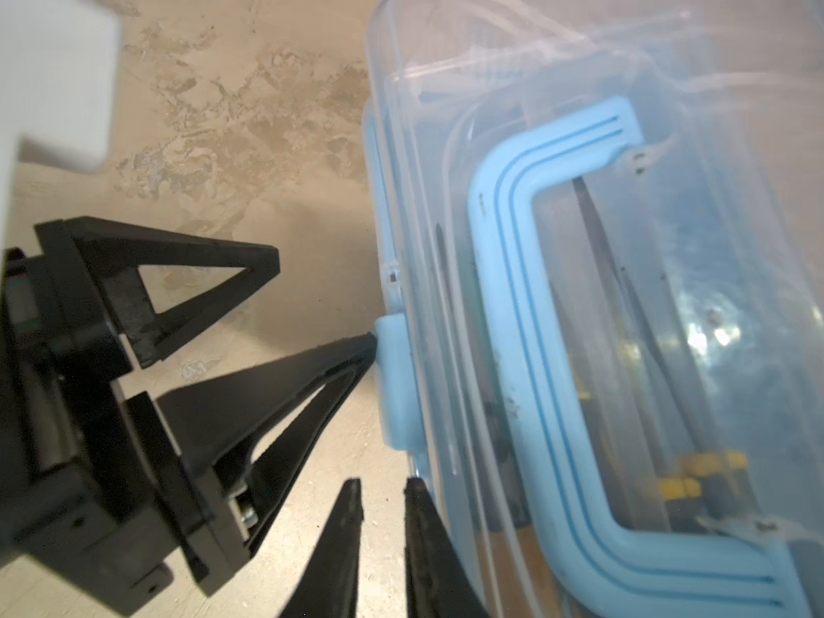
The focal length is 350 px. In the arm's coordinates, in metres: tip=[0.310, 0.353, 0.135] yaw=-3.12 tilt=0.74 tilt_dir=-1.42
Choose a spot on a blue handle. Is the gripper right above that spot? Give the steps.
Blue handle: pixel (634, 574)
Going straight down, the gripper lands at: (403, 451)
Error right in the picture ≈ 0.061 m
Error up in the picture ≈ -0.012 m
Picture right, in the arm's axes = (cos(yaw), sin(yaw)) = (cos(-3.12), sin(-3.12)) = (-1.000, -0.022)
Picture up, in the arm's axes = (-sin(yaw), cos(yaw)) = (0.022, -1.000)
Move = error right · picture right + error up · picture up = 0.061 · (-1.000, -0.022) + (-0.012) · (0.022, -1.000) = (-0.061, 0.011) m
Goal = tip + move = (0.310, 0.353) + (-0.061, 0.011) = (0.249, 0.364) m
Distance to move = √((-0.061)² + 0.011²) = 0.062 m
Lined up (within 0.02 m)? 0.062 ≥ 0.02, so no
